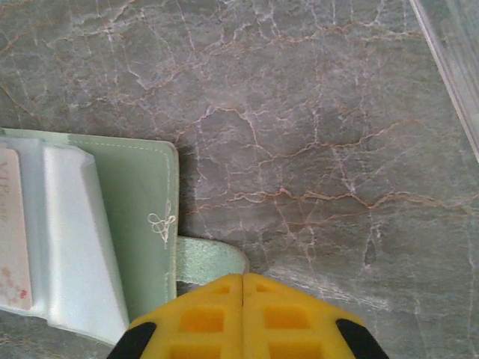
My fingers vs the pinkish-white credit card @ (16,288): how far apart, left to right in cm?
left by 12.0
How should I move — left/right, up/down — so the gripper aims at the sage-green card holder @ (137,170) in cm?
left by 4.7 / up by 1.9
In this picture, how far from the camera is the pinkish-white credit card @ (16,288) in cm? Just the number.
15.4
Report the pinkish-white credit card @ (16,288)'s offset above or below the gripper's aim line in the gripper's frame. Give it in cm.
down by 4.8
